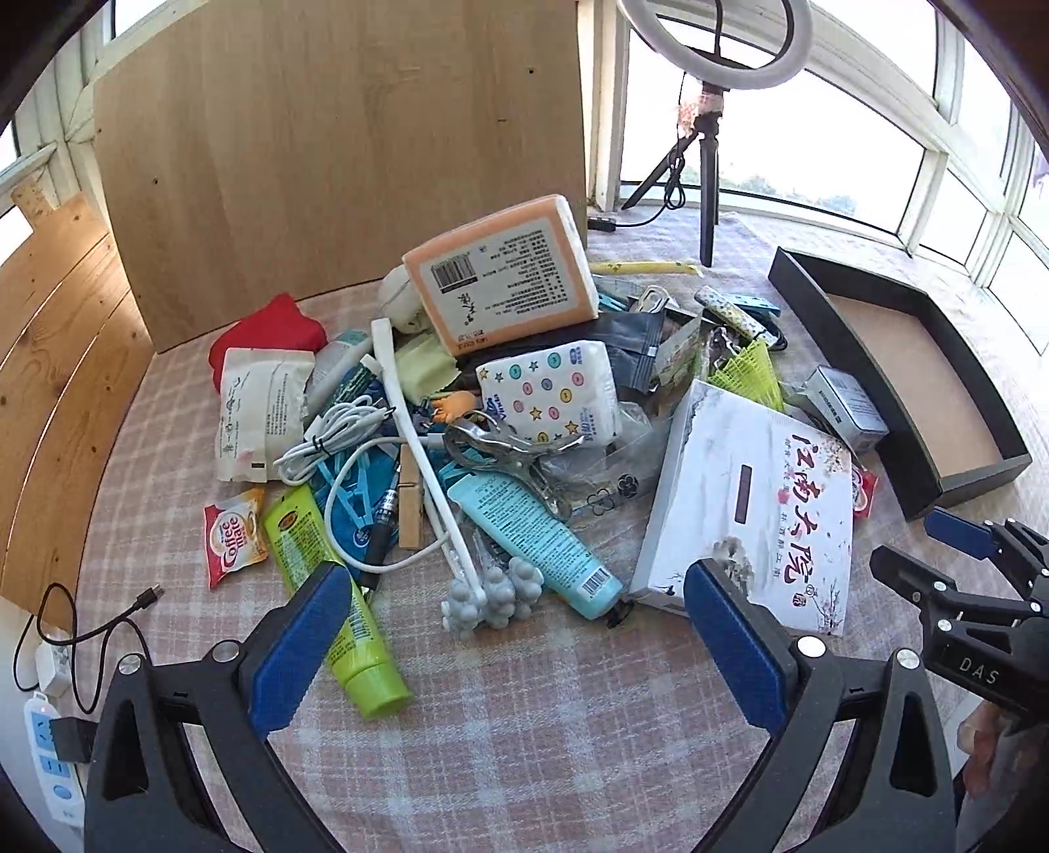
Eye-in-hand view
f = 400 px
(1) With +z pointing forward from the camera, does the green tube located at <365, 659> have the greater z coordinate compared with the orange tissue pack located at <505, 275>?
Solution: no
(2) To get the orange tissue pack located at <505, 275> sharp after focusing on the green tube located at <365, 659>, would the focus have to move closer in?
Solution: no
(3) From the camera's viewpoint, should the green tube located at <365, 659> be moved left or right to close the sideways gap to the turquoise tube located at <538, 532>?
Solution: right
